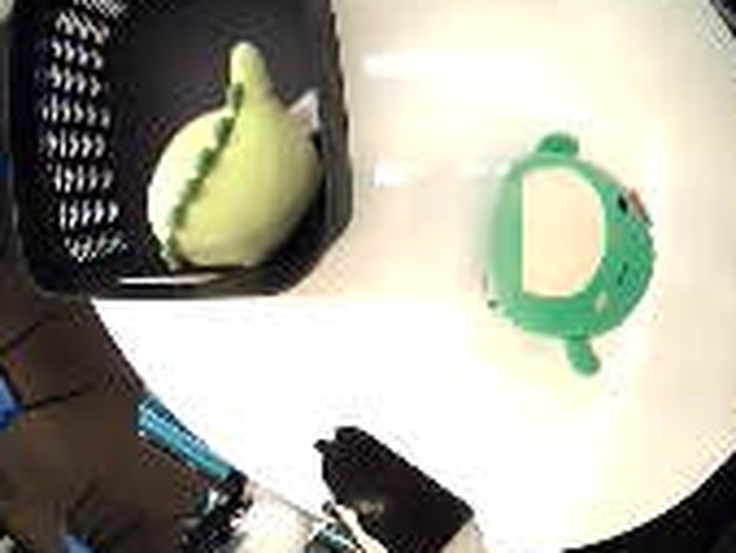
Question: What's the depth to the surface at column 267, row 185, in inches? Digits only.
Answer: 8.2

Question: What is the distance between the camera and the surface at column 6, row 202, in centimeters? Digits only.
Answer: 127.8

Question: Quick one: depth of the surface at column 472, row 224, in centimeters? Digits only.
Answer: 29.1

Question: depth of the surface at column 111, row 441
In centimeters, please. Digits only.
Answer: 141.6

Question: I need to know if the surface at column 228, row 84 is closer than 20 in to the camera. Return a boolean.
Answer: True

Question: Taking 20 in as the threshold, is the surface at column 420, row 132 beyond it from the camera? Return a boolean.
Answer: False

